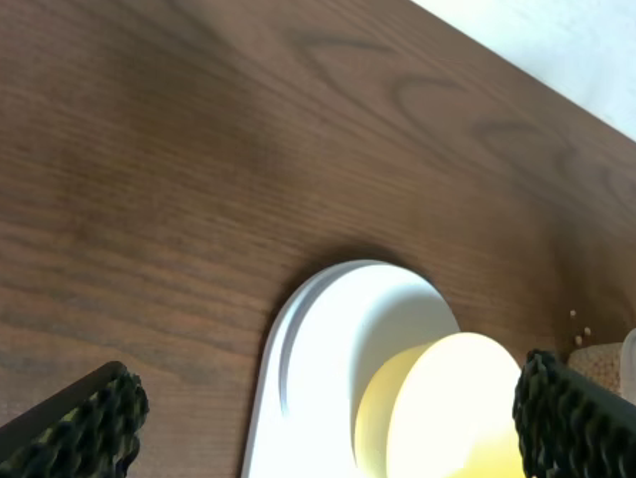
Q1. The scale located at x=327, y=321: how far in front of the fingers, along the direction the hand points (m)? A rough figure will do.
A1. 0.15 meters

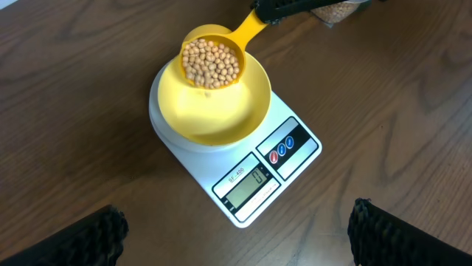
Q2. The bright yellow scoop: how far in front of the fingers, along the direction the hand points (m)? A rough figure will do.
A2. 0.16 meters

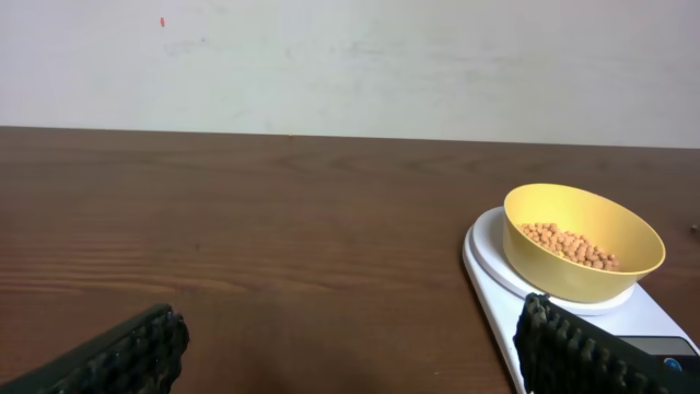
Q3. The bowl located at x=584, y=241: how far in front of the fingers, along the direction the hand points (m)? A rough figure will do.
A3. 0.21 meters

